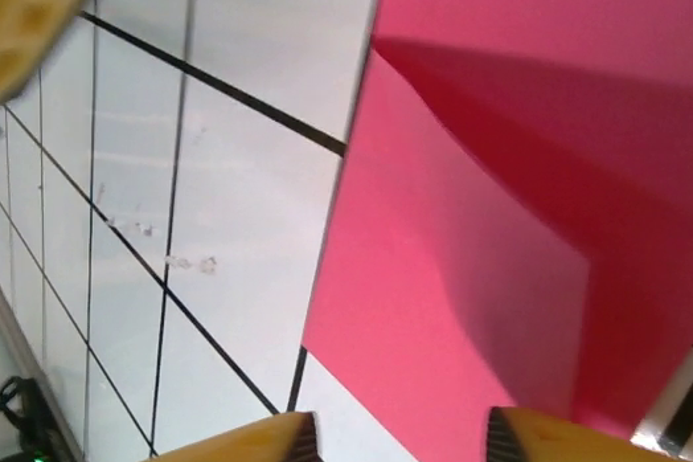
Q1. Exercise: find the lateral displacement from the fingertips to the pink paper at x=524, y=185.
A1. Right by 2.6 cm.

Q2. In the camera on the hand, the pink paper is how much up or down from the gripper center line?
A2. Up by 3.5 cm.

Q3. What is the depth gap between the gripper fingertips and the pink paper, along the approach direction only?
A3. About 3.5 cm.

